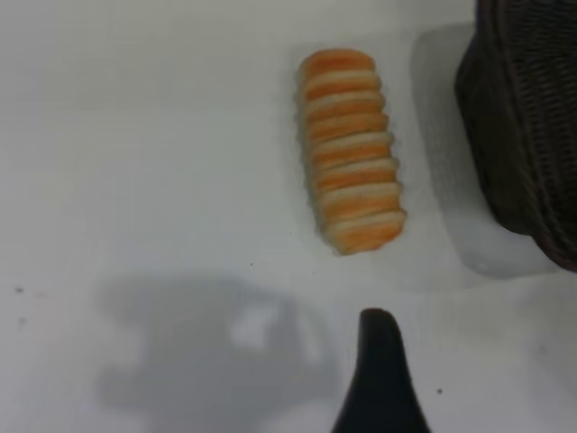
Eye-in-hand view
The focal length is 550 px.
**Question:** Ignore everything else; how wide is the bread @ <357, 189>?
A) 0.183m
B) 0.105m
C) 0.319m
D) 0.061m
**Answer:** D

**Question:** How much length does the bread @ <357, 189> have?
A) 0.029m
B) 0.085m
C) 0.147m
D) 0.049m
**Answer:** C

